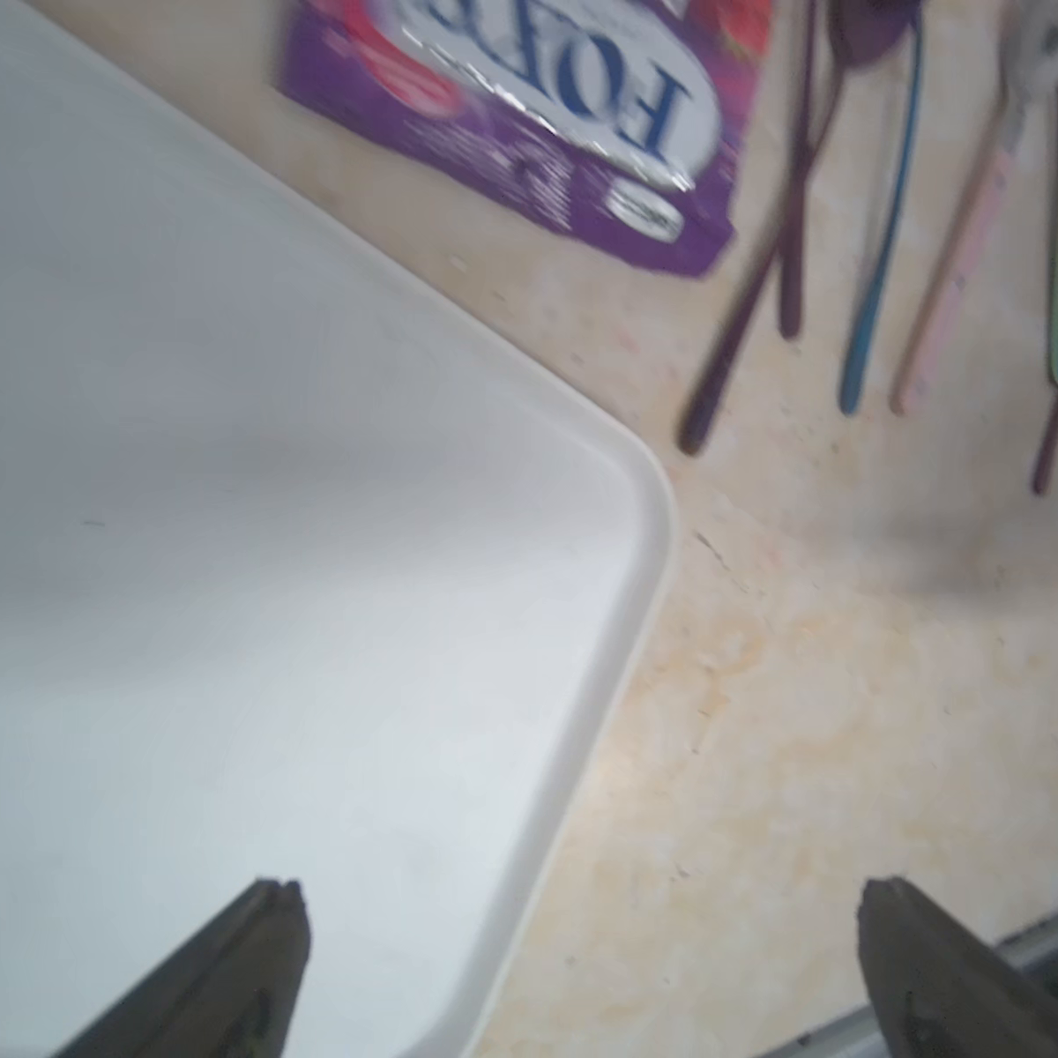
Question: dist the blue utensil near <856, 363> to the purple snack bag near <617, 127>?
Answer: 137 millimeters

